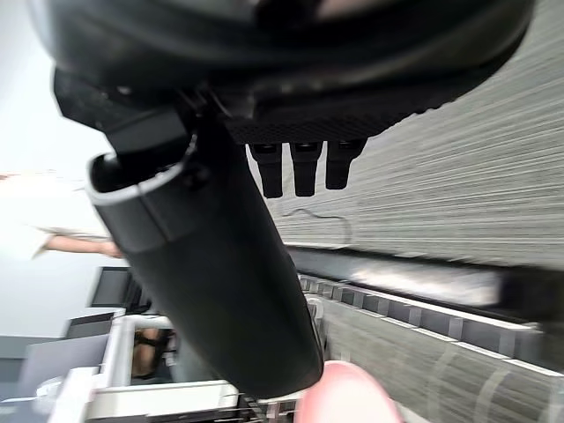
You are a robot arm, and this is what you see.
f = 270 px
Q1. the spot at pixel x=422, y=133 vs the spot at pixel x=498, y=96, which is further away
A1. the spot at pixel x=422, y=133

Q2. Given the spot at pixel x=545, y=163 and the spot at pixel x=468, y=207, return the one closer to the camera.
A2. the spot at pixel x=545, y=163

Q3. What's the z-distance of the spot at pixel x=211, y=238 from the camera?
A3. 5.1 cm

